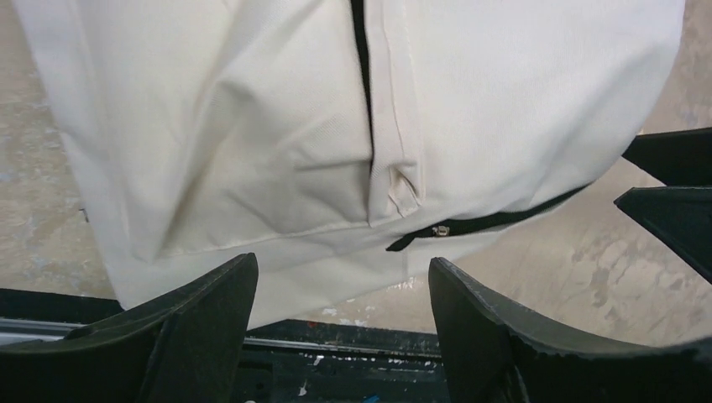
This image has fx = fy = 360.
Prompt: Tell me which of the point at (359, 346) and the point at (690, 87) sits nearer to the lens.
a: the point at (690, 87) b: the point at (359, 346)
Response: b: the point at (359, 346)

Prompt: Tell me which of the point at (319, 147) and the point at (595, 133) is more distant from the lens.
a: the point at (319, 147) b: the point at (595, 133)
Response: b: the point at (595, 133)

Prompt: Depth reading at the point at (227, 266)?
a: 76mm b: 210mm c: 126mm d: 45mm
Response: c: 126mm

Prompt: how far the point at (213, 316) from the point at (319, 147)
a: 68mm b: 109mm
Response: b: 109mm

